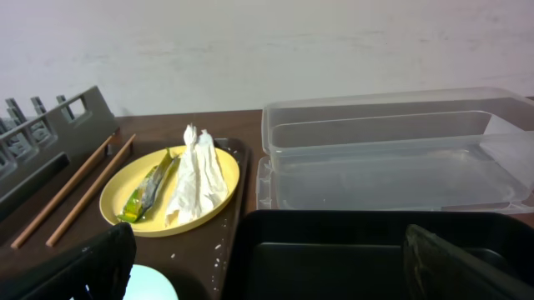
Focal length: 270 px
Please say distance from gripper finger tip until the plate seen at (x=125, y=196). A rough figure will do.
Around 33 cm.
